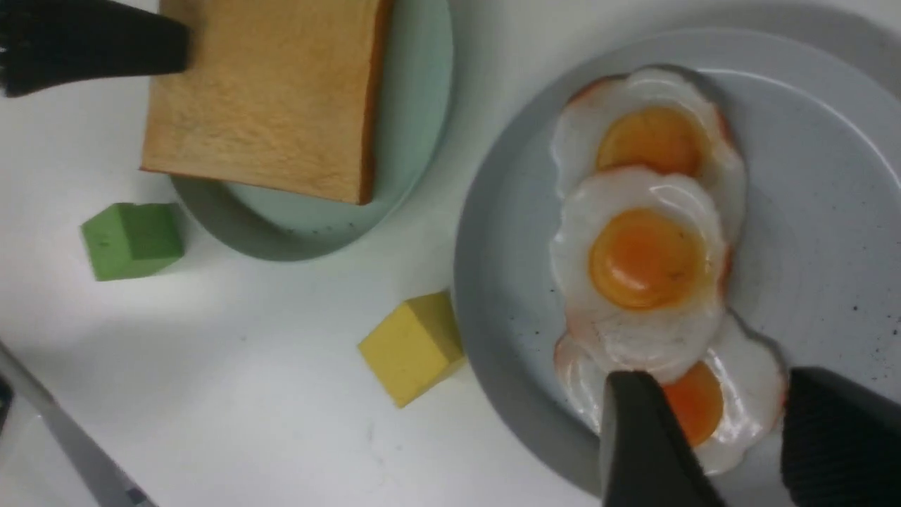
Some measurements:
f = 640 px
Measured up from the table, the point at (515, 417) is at 0.7 in.
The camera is 10.9 in above the table.
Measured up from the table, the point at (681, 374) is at 0.7 in.
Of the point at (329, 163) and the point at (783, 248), the point at (783, 248) is lower.
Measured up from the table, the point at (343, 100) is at 0.9 in.
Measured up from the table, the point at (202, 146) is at 1.6 in.
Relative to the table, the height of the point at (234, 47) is 1.7 in.
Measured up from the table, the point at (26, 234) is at 0.0 in.
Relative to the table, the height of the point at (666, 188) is 0.8 in.
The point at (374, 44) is 0.7 in above the table.
